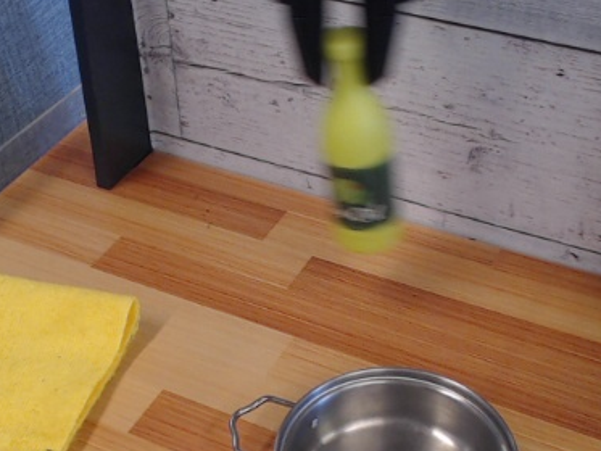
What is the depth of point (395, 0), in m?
0.389
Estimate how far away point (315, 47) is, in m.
0.410
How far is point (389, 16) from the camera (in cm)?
39.5
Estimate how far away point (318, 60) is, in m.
0.415
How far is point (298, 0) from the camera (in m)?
0.393
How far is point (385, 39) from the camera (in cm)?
40.3
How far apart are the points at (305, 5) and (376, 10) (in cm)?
2.9
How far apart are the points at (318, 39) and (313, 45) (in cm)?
0.4
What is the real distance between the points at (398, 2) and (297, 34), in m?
0.044
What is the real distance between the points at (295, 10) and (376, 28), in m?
0.034
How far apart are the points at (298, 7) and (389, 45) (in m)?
0.041
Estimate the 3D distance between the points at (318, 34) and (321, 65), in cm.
1.9
